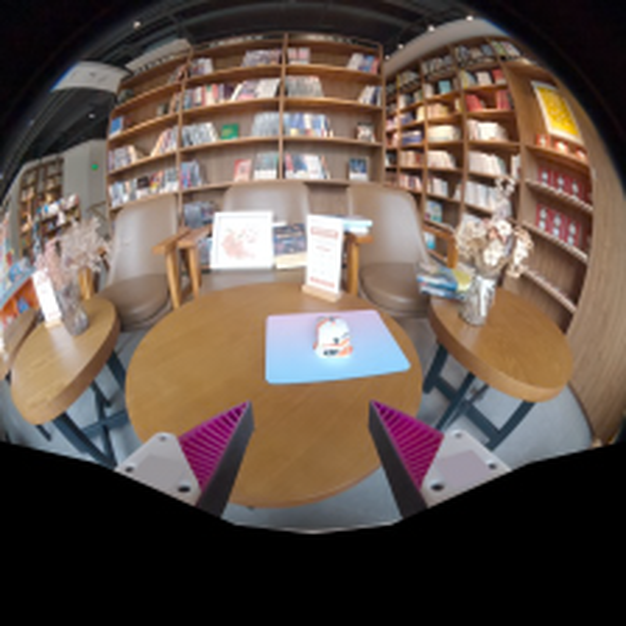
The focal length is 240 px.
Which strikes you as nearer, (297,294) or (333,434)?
(333,434)

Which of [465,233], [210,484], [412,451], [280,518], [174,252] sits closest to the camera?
[210,484]

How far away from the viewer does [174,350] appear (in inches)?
17.33

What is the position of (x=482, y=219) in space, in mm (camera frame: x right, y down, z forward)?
(1760, -967, 1956)

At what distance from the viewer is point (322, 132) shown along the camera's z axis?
5.131 ft

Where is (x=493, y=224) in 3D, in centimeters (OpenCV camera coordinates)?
(41.0, -19.8, 41.5)

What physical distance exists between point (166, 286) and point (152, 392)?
738 mm

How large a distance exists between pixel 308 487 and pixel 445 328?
48.5 centimetres

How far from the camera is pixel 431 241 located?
272.3cm

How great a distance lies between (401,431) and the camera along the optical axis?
11.1 cm

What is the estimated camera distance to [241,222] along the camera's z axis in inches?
41.32

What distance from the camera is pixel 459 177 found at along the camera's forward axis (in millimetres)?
2122

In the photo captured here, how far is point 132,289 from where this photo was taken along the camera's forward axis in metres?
0.897

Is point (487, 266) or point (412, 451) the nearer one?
point (412, 451)

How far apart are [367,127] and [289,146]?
0.709 metres

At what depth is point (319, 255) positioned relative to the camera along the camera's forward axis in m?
0.611

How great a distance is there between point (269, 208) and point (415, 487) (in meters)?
1.215

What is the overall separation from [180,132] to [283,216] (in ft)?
4.478

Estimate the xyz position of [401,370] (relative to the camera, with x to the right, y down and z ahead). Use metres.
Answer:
(0.161, 0.106, 0.420)

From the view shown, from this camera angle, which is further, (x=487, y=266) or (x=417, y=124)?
(x=417, y=124)

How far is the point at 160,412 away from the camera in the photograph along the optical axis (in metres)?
0.312

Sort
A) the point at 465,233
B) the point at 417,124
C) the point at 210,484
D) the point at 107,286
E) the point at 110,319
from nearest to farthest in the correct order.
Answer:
the point at 210,484, the point at 465,233, the point at 110,319, the point at 107,286, the point at 417,124

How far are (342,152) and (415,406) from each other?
221.6 centimetres
